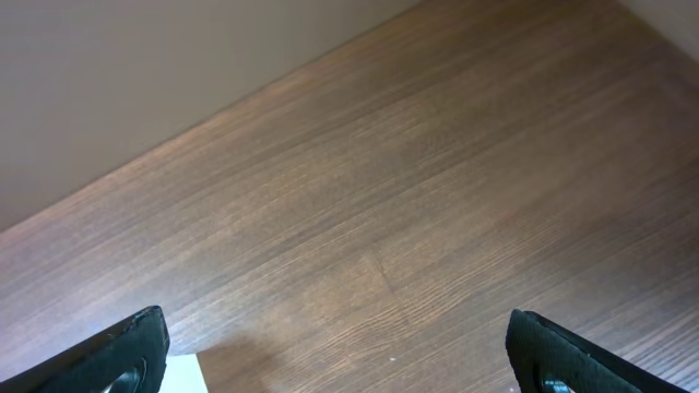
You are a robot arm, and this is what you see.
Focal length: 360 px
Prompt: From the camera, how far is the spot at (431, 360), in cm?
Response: approximately 37 cm

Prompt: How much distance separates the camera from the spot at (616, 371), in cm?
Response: approximately 6 cm

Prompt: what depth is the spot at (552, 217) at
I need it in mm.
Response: approximately 407 mm

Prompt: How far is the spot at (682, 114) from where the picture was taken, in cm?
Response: approximately 43 cm

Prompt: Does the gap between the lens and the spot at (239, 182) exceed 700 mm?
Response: no

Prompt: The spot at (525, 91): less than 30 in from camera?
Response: yes

